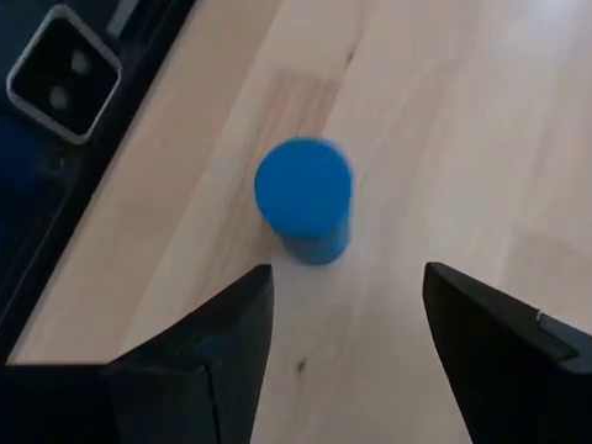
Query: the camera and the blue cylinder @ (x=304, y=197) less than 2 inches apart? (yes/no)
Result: No
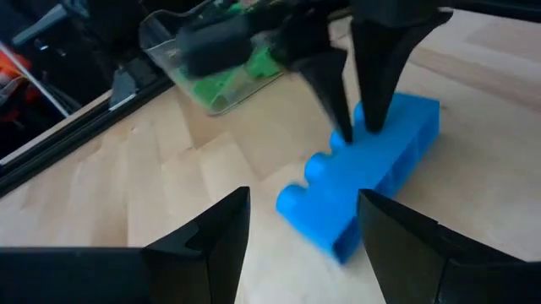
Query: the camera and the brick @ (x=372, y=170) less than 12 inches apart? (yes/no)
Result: Yes
